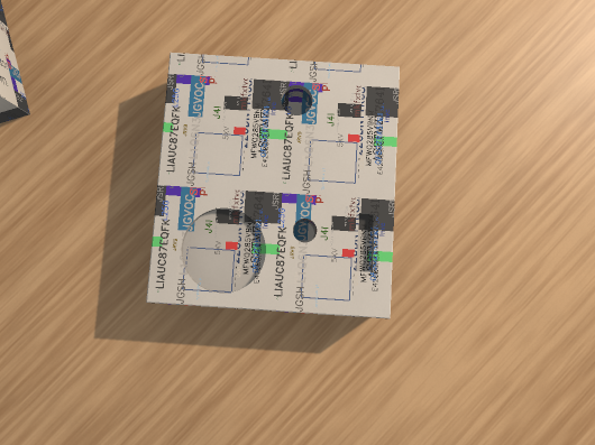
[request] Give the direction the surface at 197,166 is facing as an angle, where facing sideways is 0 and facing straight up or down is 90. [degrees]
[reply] 90
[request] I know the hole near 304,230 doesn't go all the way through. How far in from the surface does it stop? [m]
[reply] 0.019
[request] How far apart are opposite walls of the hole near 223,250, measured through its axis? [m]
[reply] 0.037
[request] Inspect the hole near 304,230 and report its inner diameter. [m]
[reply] 0.010
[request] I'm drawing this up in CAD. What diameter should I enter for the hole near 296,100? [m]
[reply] 0.014
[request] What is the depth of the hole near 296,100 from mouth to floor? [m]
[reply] 0.017
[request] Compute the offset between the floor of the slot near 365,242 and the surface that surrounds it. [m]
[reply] 0.004
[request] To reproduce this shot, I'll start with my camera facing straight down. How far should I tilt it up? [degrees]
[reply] 5
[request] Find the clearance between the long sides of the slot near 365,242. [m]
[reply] 0.007
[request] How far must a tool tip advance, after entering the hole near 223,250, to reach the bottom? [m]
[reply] 0.004
